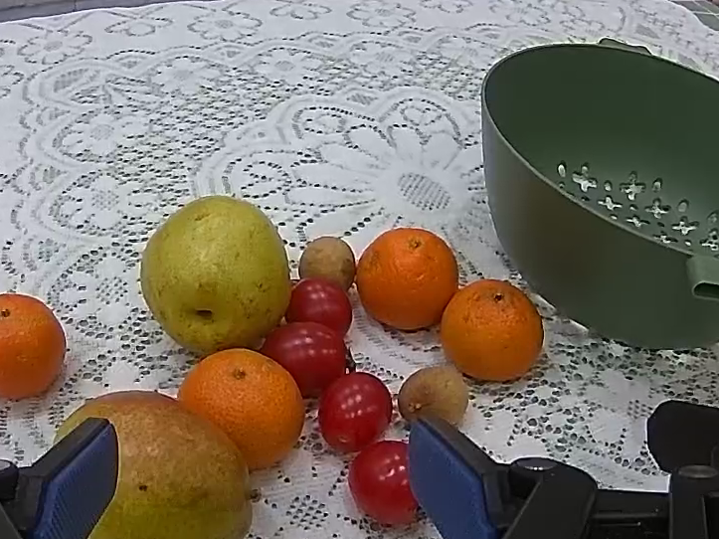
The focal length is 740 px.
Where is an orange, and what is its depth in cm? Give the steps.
Pixel: (245, 392)
Opposite edges: (204, 359), (294, 444)
Apparent size = sqrt((294 - 204)^2 + (444 - 359)^2) = 124 px
True size: about 4.5 cm
Distance from the camera = focal length * true size / apparent size = 740 * 4.5 / 124 = 26.9 cm
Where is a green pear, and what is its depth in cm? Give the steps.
Pixel: (217, 275)
Opposite edges: (164, 222), (271, 329)
Apparent size = sqrt((271 - 164)^2 + (329 - 222)^2) = 151 px
True size: about 6.0 cm
Distance from the camera = focal length * true size / apparent size = 740 * 6.0 / 151 = 29.4 cm
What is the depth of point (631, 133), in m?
0.401
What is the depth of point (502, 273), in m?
0.359
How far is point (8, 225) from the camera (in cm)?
38.8
